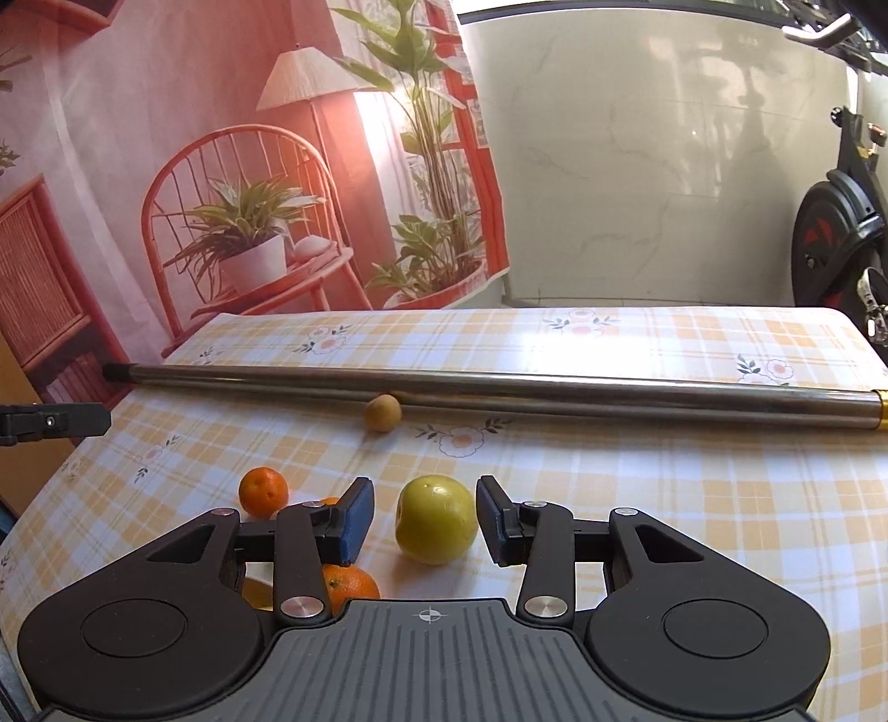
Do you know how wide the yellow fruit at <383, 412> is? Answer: About 2.8 cm, judging by the image.
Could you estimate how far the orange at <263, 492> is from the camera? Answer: About 25.3 cm from the camera.
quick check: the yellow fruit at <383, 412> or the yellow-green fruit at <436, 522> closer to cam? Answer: The closer one is the yellow-green fruit.
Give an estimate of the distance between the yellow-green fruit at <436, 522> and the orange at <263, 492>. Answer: I get 12.6 cm.
